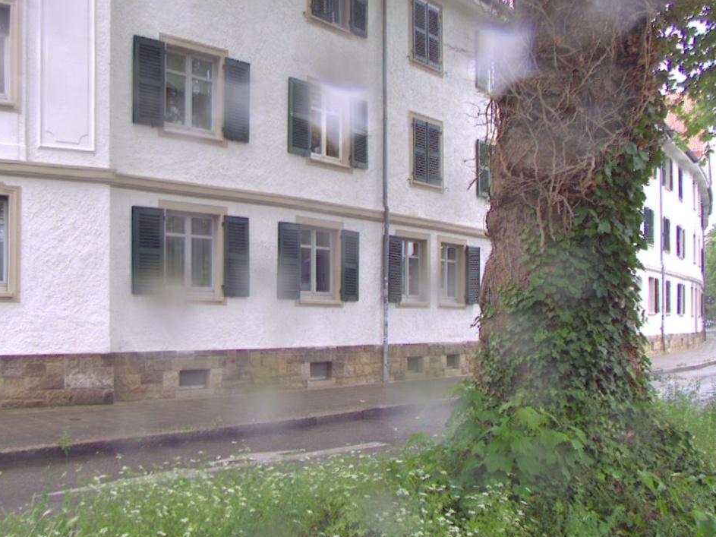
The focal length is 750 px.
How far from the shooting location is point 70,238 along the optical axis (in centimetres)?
1205

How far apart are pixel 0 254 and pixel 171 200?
3.16 metres

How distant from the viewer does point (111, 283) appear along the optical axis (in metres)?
12.7

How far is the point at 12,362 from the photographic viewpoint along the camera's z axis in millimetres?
11348

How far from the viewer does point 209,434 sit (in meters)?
10.3

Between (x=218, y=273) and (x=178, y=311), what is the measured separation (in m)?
1.19

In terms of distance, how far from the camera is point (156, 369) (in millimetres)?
13080

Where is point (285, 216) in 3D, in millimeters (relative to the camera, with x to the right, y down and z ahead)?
(-1519, -1018, 15538)

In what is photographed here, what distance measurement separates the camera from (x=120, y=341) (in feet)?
41.9

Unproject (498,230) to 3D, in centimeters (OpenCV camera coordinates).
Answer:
(93, -24, 530)

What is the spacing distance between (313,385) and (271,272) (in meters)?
2.53

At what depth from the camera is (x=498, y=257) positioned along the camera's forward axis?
5.28m

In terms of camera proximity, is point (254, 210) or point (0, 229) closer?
point (0, 229)

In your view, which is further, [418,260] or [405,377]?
[418,260]

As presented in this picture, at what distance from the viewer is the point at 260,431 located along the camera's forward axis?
35.9 ft

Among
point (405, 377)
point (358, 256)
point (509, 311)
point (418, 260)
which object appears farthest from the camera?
point (418, 260)

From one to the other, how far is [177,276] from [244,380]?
2339mm

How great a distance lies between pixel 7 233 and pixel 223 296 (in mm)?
4192

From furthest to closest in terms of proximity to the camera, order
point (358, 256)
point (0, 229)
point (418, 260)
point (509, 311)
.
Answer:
point (418, 260) → point (358, 256) → point (0, 229) → point (509, 311)

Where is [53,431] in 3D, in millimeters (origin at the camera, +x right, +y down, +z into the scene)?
(-4004, 2053, 9419)

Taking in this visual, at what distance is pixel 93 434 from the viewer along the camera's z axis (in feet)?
30.4

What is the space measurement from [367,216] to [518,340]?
41.5 ft

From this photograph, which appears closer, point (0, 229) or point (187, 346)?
point (0, 229)
